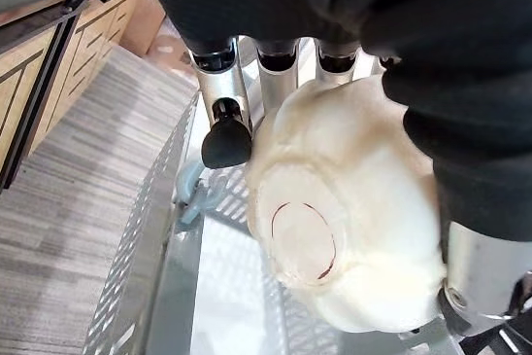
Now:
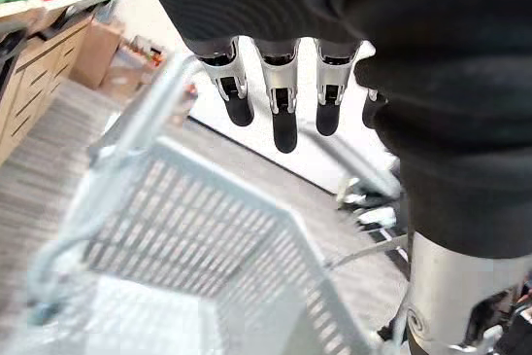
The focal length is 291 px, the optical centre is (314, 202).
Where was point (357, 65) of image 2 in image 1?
on the gripper
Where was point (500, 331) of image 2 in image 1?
moved
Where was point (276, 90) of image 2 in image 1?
moved
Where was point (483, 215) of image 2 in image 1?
on the gripper
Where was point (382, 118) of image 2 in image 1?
on the gripper
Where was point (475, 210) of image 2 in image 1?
on the gripper
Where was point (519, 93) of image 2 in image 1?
on the gripper
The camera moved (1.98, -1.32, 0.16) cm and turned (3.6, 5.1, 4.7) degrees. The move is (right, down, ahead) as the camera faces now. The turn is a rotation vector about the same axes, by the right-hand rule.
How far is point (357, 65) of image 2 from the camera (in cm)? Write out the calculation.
Match in image 1: it moves with the camera, so can't triangulate
Estimated depth ≈ 7.0 cm
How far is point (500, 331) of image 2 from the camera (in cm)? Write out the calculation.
Match in image 1: it moved, so can't triangulate
Estimated depth ≈ 11.1 cm
